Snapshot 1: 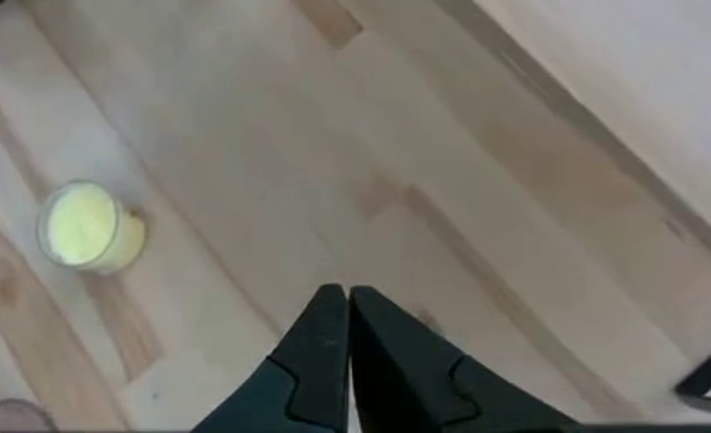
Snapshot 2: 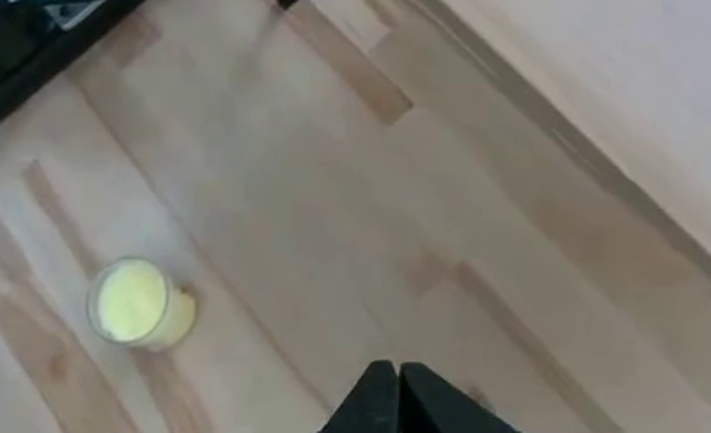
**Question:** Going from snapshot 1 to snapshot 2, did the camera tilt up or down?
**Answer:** up

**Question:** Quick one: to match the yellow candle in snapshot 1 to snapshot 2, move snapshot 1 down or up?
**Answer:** down

